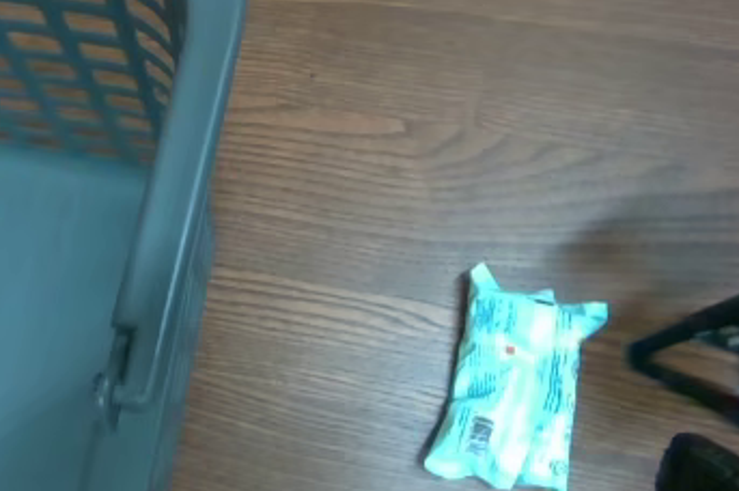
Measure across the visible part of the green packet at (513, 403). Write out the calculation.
Actual size ≈ 11.7 cm
Opposite edges: (494, 486), (540, 293)
Size in pixels = √((540 − 494)² + (486 − 293)²) = 198 px
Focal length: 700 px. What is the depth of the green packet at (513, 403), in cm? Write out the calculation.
Depth = focal length × actual size / size in pixels = 700 × 11.7 / 198 = 41.4 cm
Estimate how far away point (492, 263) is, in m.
0.453
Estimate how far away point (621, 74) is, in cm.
48.2
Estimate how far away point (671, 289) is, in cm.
44.2
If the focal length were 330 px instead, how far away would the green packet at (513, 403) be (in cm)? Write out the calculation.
Depth = focal length × actual size / size in pixels = 330 × 11.7 / 198 = 19.5 cm
